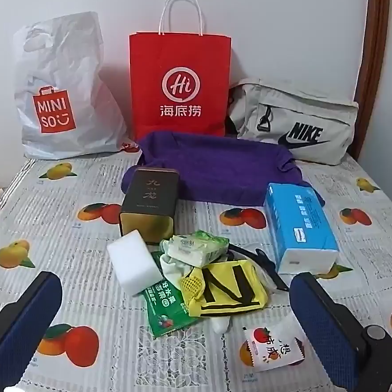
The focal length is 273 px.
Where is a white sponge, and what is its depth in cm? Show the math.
Pixel: (134, 260)
Endpoints: (115, 273), (151, 254)
Size in pixels = sqrt((151 - 115)**2 + (273 - 254)**2) = 41 px
Actual size ~ 5.1 cm
Depth = focal length * actual size / size in pixels = 273 * 5.1 / 41 = 34.0 cm
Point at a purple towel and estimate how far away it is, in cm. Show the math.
Pixel: (216, 172)
Endpoints: (139, 160), (303, 180)
Size in pixels = sqrt((303 - 139)**2 + (180 - 160)**2) = 165 px
Actual size ~ 34.9 cm
Depth = focal length * actual size / size in pixels = 273 * 34.9 / 165 = 57.7 cm
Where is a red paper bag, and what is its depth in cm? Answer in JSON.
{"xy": [181, 83], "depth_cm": 58.4}
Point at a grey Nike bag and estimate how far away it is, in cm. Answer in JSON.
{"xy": [296, 123], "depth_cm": 59.9}
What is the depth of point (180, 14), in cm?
58.5
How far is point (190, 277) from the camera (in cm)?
31.7
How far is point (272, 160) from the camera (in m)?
0.62
